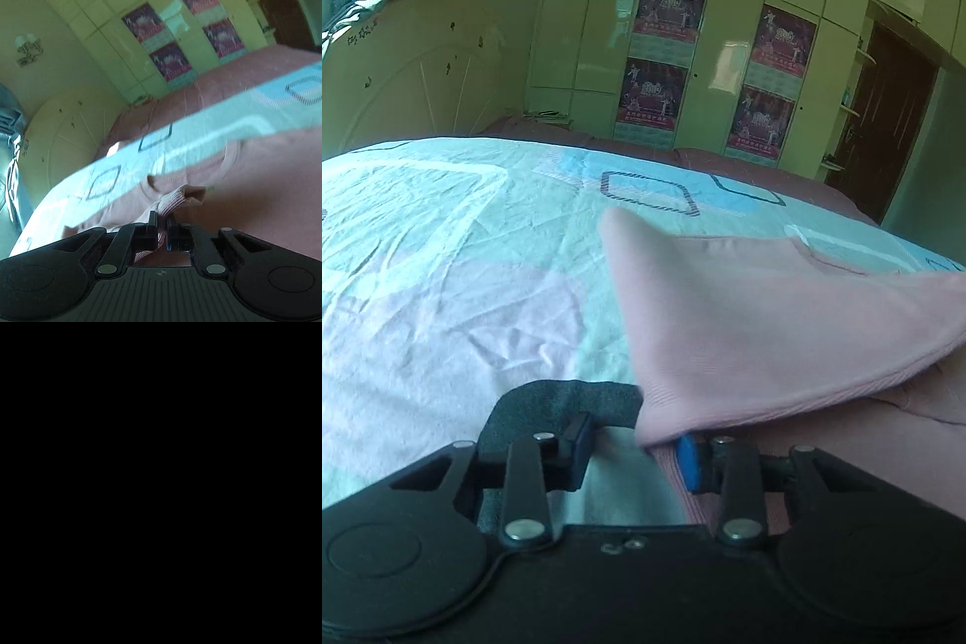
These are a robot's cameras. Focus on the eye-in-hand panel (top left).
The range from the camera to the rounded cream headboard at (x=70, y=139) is 126.8 centimetres.
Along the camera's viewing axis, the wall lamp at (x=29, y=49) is 101.8 centimetres out.
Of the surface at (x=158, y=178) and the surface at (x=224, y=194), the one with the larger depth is the surface at (x=158, y=178).
